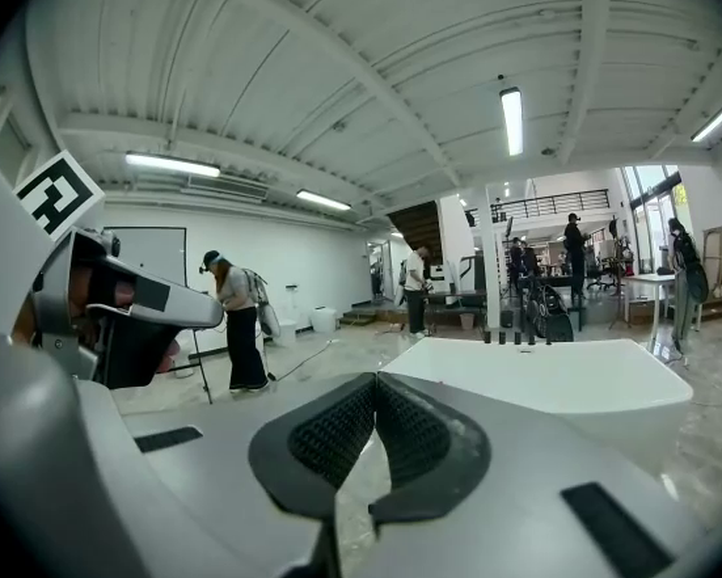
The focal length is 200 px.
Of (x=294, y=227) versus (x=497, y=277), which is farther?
(x=294, y=227)

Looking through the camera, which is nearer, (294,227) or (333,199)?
(333,199)

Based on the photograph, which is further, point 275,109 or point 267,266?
point 267,266

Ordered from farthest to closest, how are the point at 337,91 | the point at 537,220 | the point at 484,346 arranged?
1. the point at 537,220
2. the point at 337,91
3. the point at 484,346

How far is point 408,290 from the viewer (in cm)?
333.1

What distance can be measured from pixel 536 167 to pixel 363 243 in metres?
4.637

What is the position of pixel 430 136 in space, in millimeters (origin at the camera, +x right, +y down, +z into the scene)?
(922, -2058, 2150)

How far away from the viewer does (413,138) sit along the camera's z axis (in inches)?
88.00

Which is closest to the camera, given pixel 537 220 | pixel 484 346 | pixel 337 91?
pixel 484 346

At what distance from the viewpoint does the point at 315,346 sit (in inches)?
137.45

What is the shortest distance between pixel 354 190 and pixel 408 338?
298.4cm

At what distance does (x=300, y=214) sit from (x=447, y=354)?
3.918 metres

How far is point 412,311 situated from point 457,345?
2.101 m

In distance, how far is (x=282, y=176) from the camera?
9.737 feet

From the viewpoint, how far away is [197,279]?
291.4 centimetres

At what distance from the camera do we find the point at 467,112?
167.2 centimetres

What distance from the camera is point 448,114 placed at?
5.796ft

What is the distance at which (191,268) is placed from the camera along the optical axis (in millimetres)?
2847

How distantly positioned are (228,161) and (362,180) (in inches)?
90.72

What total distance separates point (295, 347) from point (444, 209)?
4166 mm

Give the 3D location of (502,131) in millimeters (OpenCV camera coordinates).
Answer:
(1988, -2214, 1909)

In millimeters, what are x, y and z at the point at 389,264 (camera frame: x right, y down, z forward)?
(830, -715, 5625)

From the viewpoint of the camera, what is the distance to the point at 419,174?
3.158 metres
